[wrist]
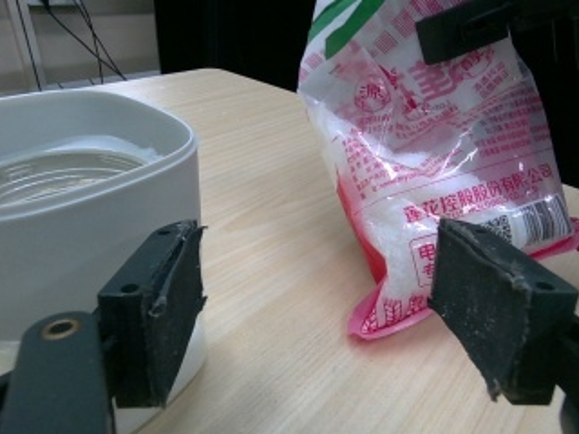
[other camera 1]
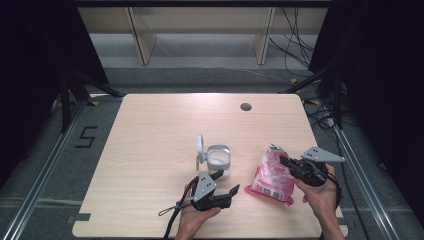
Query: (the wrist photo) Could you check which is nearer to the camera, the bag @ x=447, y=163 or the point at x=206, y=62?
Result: bag @ x=447, y=163
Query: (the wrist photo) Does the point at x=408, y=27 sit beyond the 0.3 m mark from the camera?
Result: No
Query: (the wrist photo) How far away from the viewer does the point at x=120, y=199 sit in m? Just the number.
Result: 0.094
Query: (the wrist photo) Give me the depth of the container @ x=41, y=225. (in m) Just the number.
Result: 0.083
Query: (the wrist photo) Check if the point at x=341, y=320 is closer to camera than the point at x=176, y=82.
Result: Yes
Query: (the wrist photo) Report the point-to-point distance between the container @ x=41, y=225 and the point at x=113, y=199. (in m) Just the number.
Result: 0.016
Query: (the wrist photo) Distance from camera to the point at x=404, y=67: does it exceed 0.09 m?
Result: Yes
